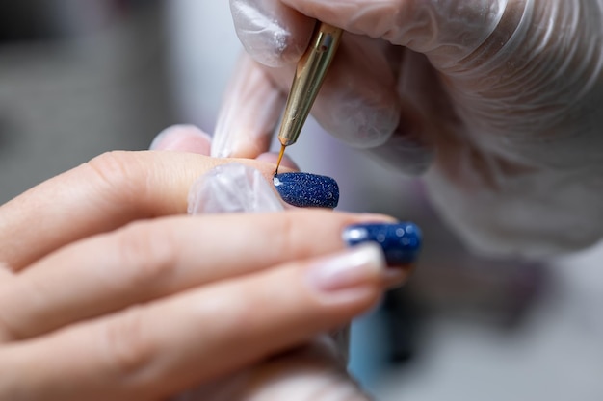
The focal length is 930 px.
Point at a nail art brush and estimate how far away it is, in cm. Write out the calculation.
Position in the image: (307, 83)
Edge pixels: (275, 173), (330, 25)
Size in pixels = √((330 − 275)² + (173 − 25)²) = 158 px
Physical size ≈ 3.8 cm
Depth = focal length × physical size ÷ size in pixels = 930 × 3.8 ÷ 158 = 22.4 cm
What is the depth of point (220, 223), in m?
0.18
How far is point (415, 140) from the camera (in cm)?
27.5
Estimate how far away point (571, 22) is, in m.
0.24
